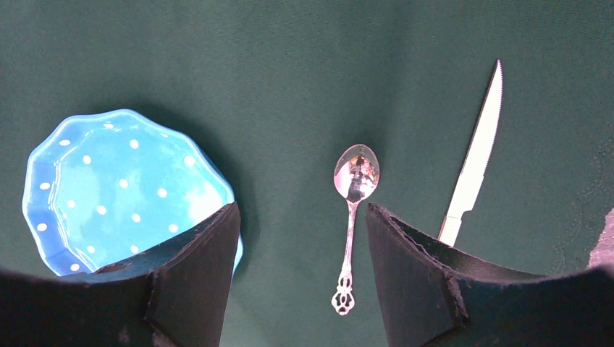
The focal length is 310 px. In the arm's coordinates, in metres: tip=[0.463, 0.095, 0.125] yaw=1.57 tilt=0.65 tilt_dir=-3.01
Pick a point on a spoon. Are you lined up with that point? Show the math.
Spoon: pixel (357, 168)
Going straight down, the gripper lands at: (317, 163)
Offset right in the picture ≈ 0.031 m
Offset up in the picture ≈ 0.001 m
Picture right, in the arm's axes = (cos(yaw), sin(yaw)) = (cos(1.57), sin(1.57)) = (0.001, 1.000)
Picture up, in the arm's axes = (-sin(yaw), cos(yaw)) = (-1.000, 0.001)
Move = offset right × picture right + offset up × picture up = 0.031 × (0.001, 1.000) + 0.001 × (-1.000, 0.001) = (-0.001, 0.031) m
Goal = tip + move = (0.463, 0.095) + (-0.001, 0.031) = (0.462, 0.126) m
Length of the move = √((-0.001)² + 0.031²) = 0.031 m
Lined up (within 0.02 m)? 0.031 ≥ 0.02, so no
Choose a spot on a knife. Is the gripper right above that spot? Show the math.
Knife: pixel (482, 140)
Going straight down, the gripper lands at: (317, 163)
Offset right in the picture ≈ 0.125 m
Offset up in the picture ≈ 0.021 m
Picture right, in the arm's axes = (cos(yaw), sin(yaw)) = (cos(1.57), sin(1.57)) = (0.001, 1.000)
Picture up, in the arm's axes = (-sin(yaw), cos(yaw)) = (-1.000, 0.001)
Move = offset right × picture right + offset up × picture up = 0.125 × (0.001, 1.000) + 0.021 × (-1.000, 0.001) = (-0.021, 0.125) m
Goal = tip + move = (0.463, 0.095) + (-0.021, 0.125) = (0.442, 0.220) m
Length of the move = √((-0.021)² + 0.125²) = 0.127 m
Lined up (within 0.02 m)? 0.127 ≥ 0.02, so no
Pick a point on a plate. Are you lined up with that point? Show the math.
Plate: pixel (127, 184)
Going straight down, the gripper lands at: (317, 163)
Offset right in the picture ≈ -0.165 m
Offset up in the picture ≈ -0.022 m
Picture right, in the arm's axes = (cos(yaw), sin(yaw)) = (cos(1.57), sin(1.57)) = (0.001, 1.000)
Picture up, in the arm's axes = (-sin(yaw), cos(yaw)) = (-1.000, 0.001)
Move = offset right × picture right + offset up × picture up = -0.165 × (0.001, 1.000) + (-0.022) × (-1.000, 0.001) = (0.022, -0.165) m
Goal = tip + move = (0.463, 0.095) + (0.022, -0.165) = (0.485, -0.070) m
Length of the move = √(0.022² + (-0.165)²) = 0.166 m
Lined up (within 0.02 m)? 0.166 ≥ 0.02, so no
